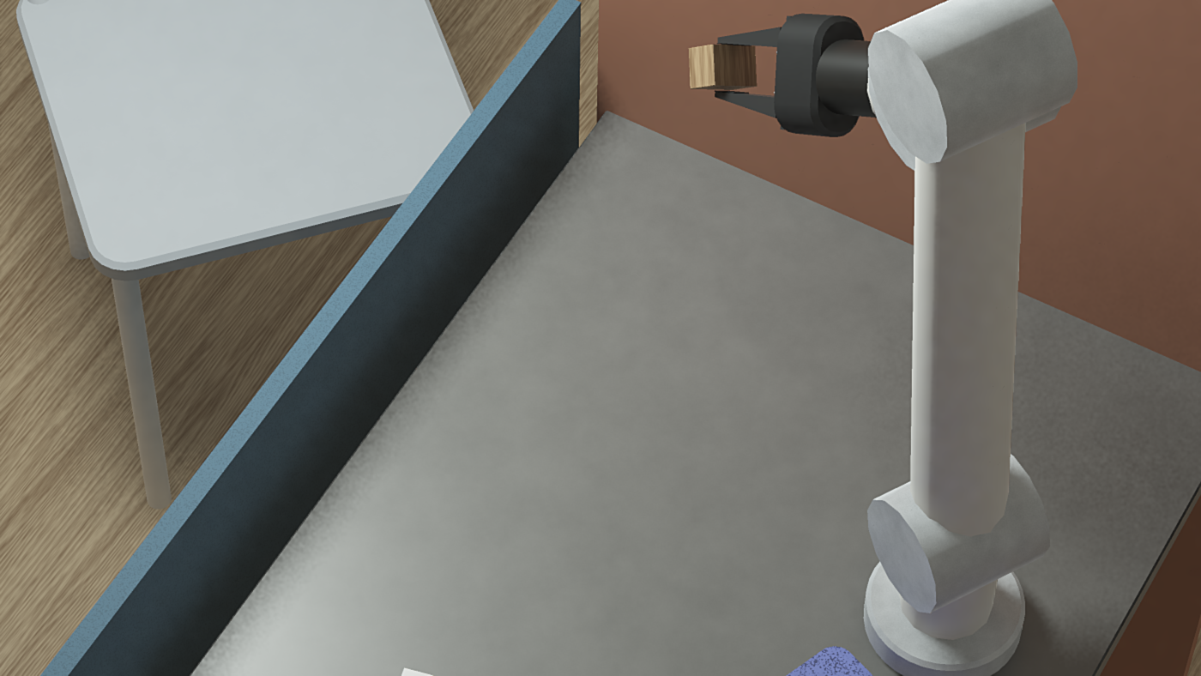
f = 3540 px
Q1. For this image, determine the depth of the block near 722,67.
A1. 10.0ft

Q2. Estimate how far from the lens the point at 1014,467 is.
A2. 9.8ft

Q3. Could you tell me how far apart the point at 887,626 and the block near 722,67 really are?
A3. 1.7ft

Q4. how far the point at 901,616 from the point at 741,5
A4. 1.9ft

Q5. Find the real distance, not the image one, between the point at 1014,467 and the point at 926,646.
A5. 0.6ft

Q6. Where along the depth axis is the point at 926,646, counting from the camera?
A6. 10.1ft

